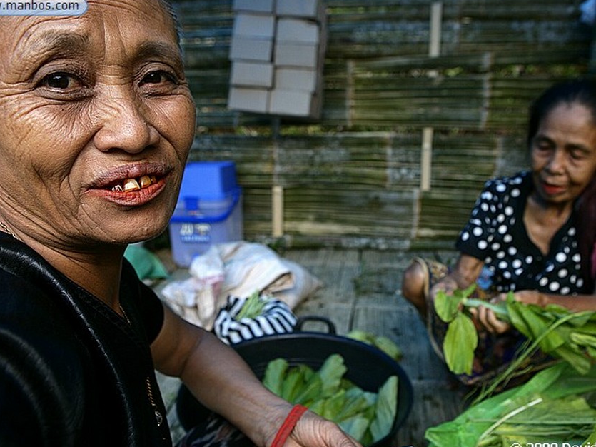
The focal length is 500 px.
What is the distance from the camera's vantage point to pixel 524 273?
7.75ft

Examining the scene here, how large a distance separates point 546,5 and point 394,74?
1249 millimetres

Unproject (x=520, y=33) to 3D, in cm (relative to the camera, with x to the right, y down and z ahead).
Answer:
(175, -149, 388)

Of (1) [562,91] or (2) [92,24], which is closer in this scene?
(2) [92,24]

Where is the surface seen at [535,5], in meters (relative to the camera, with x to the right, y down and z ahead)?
(1.84, -1.69, 3.82)

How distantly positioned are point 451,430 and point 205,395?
2.45 feet

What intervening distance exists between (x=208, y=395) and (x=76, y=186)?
82 cm

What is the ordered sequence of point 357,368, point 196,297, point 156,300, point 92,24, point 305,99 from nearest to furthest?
point 92,24
point 156,300
point 357,368
point 196,297
point 305,99

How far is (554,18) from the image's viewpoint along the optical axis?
3.82 meters

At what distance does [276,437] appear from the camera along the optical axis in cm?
122

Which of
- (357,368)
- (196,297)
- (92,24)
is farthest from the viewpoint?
(196,297)

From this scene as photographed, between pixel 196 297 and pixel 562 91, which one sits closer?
pixel 562 91

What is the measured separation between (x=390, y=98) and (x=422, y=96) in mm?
253

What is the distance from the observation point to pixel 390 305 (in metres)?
3.34

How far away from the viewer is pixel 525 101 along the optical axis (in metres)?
3.92

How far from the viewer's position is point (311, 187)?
174 inches

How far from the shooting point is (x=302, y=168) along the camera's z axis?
14.4 ft

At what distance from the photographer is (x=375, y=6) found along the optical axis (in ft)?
13.3

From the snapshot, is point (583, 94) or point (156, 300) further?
point (583, 94)

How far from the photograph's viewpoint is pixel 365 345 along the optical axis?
1.93 metres

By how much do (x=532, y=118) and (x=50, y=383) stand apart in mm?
2270

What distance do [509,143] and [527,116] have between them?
244 mm

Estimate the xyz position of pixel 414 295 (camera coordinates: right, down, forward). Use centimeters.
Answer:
(58, 36, 247)
